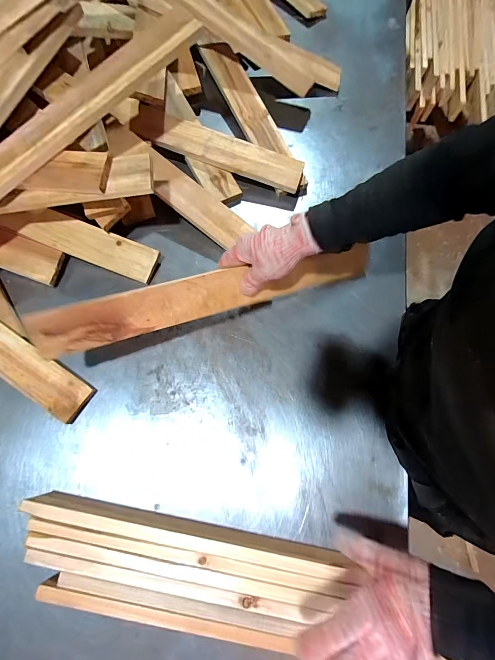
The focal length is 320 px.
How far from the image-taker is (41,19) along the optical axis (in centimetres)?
47.4

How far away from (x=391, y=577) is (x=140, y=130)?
0.76 m

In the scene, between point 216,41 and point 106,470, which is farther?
point 216,41

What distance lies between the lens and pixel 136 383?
49.9 centimetres

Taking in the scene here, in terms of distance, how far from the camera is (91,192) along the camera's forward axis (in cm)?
47.0

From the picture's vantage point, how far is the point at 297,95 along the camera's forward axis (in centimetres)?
67.8

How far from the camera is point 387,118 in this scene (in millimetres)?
688

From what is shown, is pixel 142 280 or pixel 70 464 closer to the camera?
pixel 70 464

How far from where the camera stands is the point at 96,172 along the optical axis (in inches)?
18.25

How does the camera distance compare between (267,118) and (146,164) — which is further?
(267,118)

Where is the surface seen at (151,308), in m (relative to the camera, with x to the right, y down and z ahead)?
(-0.129, -0.030, 0.436)

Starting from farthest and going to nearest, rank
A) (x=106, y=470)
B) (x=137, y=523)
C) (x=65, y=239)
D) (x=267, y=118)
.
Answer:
(x=267, y=118)
(x=65, y=239)
(x=106, y=470)
(x=137, y=523)

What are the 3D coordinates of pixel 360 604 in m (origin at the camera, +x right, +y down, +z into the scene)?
(0.106, 0.258, 0.303)

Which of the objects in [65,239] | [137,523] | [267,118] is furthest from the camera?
[267,118]

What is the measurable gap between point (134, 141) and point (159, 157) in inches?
2.21

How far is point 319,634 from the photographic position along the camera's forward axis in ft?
0.96

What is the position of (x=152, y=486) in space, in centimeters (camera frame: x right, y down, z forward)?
(-13.5, 22.2, 45.8)

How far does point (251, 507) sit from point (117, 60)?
2.221 ft

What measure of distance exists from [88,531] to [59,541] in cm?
3.5

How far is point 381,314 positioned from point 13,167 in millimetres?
594

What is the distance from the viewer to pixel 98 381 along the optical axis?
498 mm

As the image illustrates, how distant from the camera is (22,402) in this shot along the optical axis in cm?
49.3

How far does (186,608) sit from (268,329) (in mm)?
370
